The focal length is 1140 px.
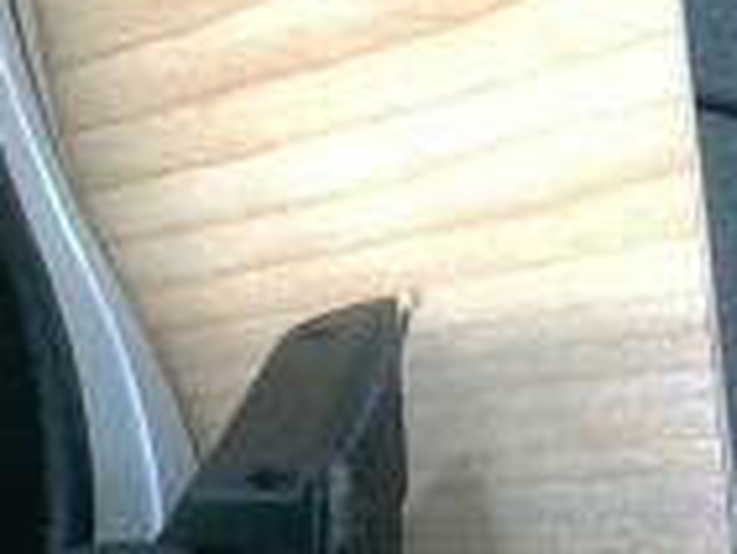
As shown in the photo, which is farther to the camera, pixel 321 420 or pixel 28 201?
pixel 28 201

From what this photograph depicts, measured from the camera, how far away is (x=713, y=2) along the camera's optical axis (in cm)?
97.1

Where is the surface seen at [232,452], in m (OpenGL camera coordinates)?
(-0.009, -0.011, -0.075)

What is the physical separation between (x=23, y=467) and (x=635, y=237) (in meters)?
0.065

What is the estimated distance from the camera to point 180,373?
0.127 meters

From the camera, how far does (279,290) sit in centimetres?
13.0

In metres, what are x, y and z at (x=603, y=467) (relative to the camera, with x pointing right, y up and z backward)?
(0.023, -0.019, -0.108)

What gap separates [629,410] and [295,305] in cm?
3.9

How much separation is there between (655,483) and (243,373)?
0.150ft

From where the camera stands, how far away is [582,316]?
0.118 metres

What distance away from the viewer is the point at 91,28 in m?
0.160

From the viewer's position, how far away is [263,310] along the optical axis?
129mm

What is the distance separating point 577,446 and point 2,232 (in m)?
0.058

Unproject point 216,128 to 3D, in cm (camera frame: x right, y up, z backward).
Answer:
(-1.8, 1.8, -14.5)

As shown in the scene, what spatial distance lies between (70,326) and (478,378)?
0.040 meters

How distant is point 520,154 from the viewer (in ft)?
0.432

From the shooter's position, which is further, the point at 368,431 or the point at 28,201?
the point at 28,201

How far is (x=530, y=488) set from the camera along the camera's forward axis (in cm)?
10.9

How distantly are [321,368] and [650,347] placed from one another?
43 mm

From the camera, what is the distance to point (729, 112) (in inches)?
35.73
